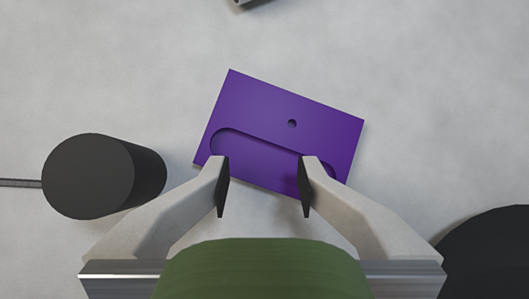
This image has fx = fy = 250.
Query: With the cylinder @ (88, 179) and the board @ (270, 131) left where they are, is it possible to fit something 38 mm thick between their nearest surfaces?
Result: No.
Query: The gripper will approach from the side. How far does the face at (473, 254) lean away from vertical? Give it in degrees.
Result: ~79 deg.
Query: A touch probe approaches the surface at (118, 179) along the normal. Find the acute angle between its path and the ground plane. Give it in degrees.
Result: ~90 deg.
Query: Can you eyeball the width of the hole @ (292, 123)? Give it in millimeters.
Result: ~6 mm.
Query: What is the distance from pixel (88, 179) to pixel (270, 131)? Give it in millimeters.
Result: ~98 mm.
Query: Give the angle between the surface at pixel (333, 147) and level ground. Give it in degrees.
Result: ~0 deg.
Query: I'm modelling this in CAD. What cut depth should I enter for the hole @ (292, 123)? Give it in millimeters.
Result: ~5 mm.
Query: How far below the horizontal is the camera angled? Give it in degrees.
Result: ~82 deg.
